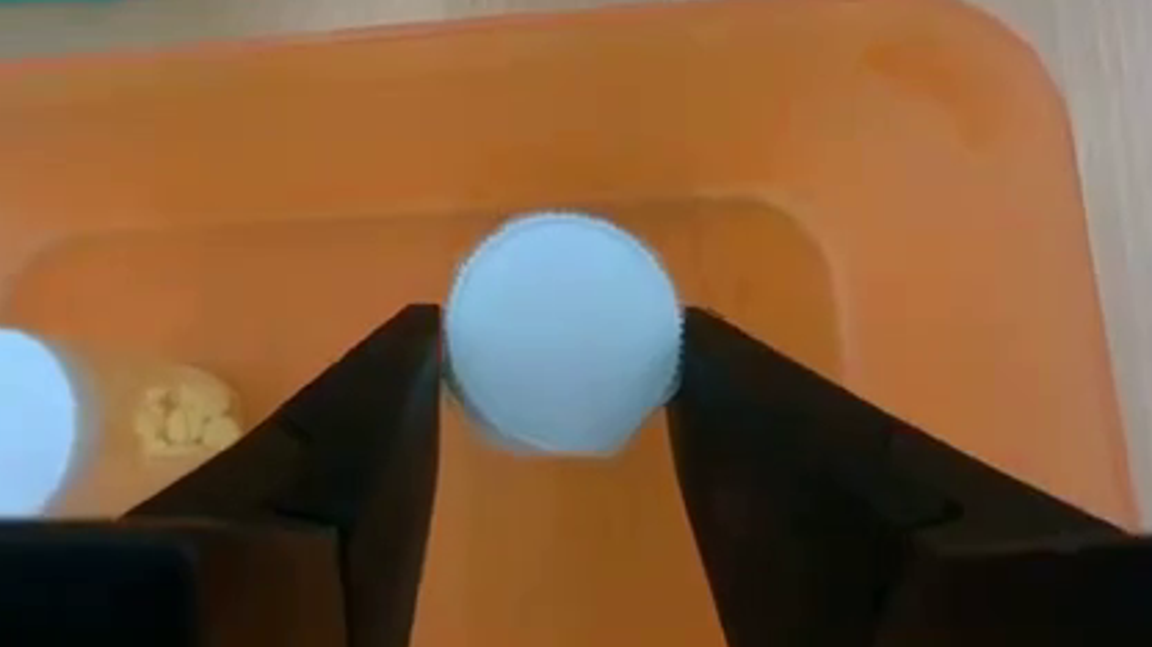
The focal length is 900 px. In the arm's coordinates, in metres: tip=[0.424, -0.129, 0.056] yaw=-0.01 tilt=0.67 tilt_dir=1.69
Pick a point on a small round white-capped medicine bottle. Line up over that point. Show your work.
Small round white-capped medicine bottle: pixel (564, 333)
Going straight down, the gripper lands at: (554, 362)
Error right in the picture ~ 0.001 m
Error up in the picture ~ 0.002 m
Picture right, in the arm's axes = (cos(yaw), sin(yaw)) = (cos(-0.01), sin(-0.01)) = (1.000, -0.010)
Picture up, in the arm's axes = (-sin(yaw), cos(yaw)) = (0.010, 1.000)
Move = error right * picture right + error up * picture up = 0.001 * (1.000, -0.010) + 0.002 * (0.010, 1.000) = (0.001, 0.002) m
Goal = tip + move = (0.424, -0.129) + (0.001, 0.002) = (0.425, -0.127) m
Length of the move = sqrt(0.001**2 + 0.002**2) = 0.002 m
Lined up already (within 0.02 m)? 0.002 < 0.02, so yes
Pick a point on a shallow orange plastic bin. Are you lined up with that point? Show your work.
Shallow orange plastic bin: pixel (907, 197)
Going straight down, the gripper lands at: (554, 362)
Error right in the picture ~ 0.058 m
Error up in the picture ~ 0.031 m
Picture right, in the arm's axes = (cos(yaw), sin(yaw)) = (cos(-0.01), sin(-0.01)) = (1.000, -0.010)
Picture up, in the arm's axes = (-sin(yaw), cos(yaw)) = (0.010, 1.000)
Move = error right * picture right + error up * picture up = 0.058 * (1.000, -0.010) + 0.031 * (0.010, 1.000) = (0.058, 0.030) m
Goal = tip + move = (0.424, -0.129) + (0.058, 0.030) = (0.482, -0.099) m
Length of the move = sqrt(0.058**2 + 0.030**2) = 0.065 m
Lined up (within 0.02 m)? 0.065 >= 0.02, so no
